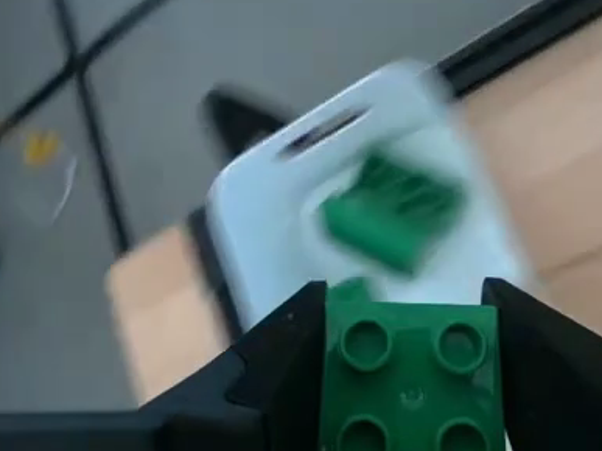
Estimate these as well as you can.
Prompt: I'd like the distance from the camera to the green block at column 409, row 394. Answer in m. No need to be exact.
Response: About 0.09 metres from the camera.

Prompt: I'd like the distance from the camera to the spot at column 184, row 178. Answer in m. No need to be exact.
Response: About 1.50 metres from the camera.

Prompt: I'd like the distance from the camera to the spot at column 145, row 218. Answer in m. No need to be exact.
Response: About 1.57 metres from the camera.

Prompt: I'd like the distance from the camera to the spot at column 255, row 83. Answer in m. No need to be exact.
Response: About 1.39 metres from the camera.

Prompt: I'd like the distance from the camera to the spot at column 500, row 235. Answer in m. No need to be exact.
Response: About 0.29 metres from the camera.

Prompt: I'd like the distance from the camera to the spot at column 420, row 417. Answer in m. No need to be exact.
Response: About 0.09 metres from the camera.

